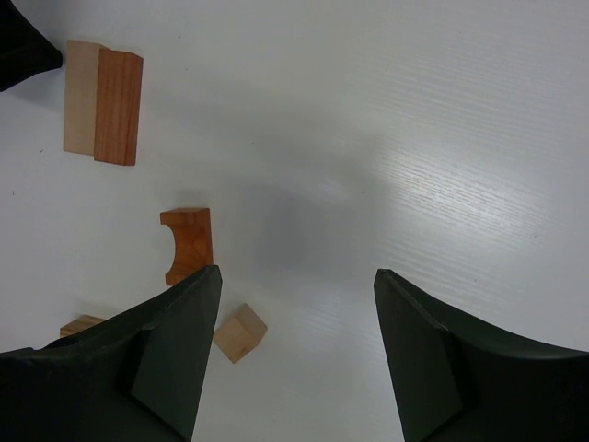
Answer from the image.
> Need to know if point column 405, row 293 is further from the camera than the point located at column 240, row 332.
no
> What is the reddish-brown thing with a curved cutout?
It is an arch-shaped wooden block.
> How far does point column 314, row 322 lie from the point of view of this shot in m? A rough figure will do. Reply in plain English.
Depth: 0.30 meters.
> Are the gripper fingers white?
No, the gripper fingers are black.
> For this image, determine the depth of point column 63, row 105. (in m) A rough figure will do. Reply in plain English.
I'd say 0.31 meters.
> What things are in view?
Several wooden blocks on a pale surface, black gripper fingers, and part of a dark object in the top left corner.
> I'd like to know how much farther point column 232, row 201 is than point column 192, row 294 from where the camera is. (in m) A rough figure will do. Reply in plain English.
Approximately 0.19 meters.
